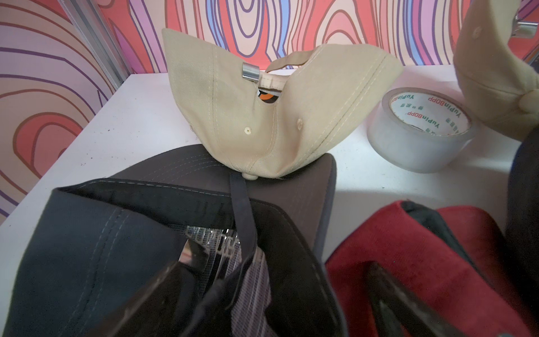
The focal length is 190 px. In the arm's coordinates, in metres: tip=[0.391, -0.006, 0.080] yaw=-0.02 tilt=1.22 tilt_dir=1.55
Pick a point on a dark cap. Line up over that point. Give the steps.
Dark cap: at (87, 247)
Where the gripper would land: (270, 301)
Gap right in the picture ≈ -0.102 m
Gap up in the picture ≈ 0.013 m
Picture right, in the arm's axes = (cos(yaw), sin(yaw)) = (cos(-0.02), sin(-0.02)) = (1.000, -0.020)
Picture up, in the arm's axes = (-sin(yaw), cos(yaw)) = (0.020, 1.000)
Move = gap right * picture right + gap up * picture up = -0.102 * (1.000, -0.020) + 0.013 * (0.020, 1.000) = (-0.102, 0.015) m
Target = tip + move = (0.391, -0.006) + (-0.102, 0.015) = (0.289, 0.009) m
Length of the move = sqrt((-0.102)^2 + 0.015^2) = 0.103 m
Lined up before the move (within 0.02 m)? 0.103 >= 0.02, so no
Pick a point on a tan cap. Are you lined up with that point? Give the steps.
Tan cap: at (263, 117)
Where the gripper would land: (270, 301)
Gap right in the picture ≈ -0.007 m
Gap up in the picture ≈ 0.153 m
Picture right, in the arm's axes = (cos(yaw), sin(yaw)) = (cos(-0.02), sin(-0.02)) = (1.000, -0.020)
Picture up, in the arm's axes = (-sin(yaw), cos(yaw)) = (0.020, 1.000)
Move = gap right * picture right + gap up * picture up = -0.007 * (1.000, -0.020) + 0.153 * (0.020, 1.000) = (-0.004, 0.153) m
Target = tip + move = (0.391, -0.006) + (-0.004, 0.153) = (0.387, 0.147) m
Length of the move = sqrt((-0.004)^2 + 0.153^2) = 0.153 m
Lined up (within 0.02 m)? 0.153 >= 0.02, so no
